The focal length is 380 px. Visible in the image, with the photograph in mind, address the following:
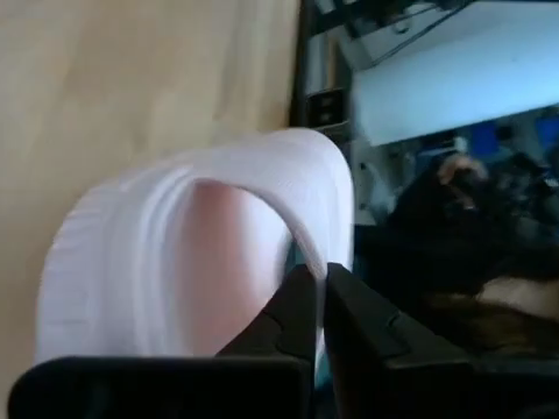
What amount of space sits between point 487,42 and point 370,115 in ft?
2.671

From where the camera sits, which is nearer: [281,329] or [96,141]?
[281,329]

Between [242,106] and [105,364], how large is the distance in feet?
0.927

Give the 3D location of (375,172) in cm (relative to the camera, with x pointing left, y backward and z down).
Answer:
(-68.8, -272.7, -26.3)

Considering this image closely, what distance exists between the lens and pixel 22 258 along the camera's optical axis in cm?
14.5

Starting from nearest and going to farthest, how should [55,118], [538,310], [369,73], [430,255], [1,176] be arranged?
[1,176]
[55,118]
[538,310]
[430,255]
[369,73]

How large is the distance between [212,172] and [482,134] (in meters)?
2.793

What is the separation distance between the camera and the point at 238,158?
0.109 metres

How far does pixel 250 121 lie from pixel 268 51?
8.7 cm

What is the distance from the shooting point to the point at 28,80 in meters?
0.156

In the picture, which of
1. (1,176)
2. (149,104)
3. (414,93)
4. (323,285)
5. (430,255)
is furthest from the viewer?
(414,93)

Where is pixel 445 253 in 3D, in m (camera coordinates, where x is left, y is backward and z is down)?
(-0.305, -0.696, 0.080)

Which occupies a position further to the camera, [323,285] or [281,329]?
[323,285]

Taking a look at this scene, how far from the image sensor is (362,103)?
2765mm

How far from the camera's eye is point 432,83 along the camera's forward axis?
2.434m

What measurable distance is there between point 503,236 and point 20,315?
701 millimetres

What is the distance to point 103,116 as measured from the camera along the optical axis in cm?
18.6

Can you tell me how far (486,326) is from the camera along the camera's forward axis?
0.637 meters

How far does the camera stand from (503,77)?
7.151ft

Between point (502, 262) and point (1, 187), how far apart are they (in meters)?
0.718

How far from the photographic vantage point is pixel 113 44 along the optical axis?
197 mm

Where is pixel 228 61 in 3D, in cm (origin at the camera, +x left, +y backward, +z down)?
(3.9, -28.9, -11.4)

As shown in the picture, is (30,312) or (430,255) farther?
(430,255)
